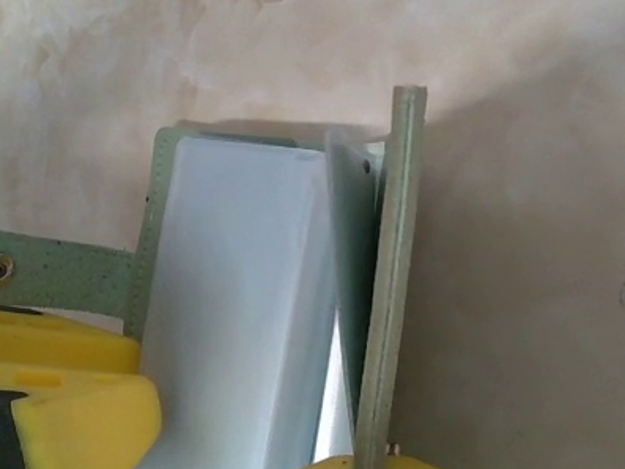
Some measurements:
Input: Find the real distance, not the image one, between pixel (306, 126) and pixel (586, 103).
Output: 72 millimeters
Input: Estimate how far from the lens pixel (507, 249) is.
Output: 121 millimeters
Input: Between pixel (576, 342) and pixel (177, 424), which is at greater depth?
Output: pixel (177, 424)
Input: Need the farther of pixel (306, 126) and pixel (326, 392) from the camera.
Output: pixel (306, 126)
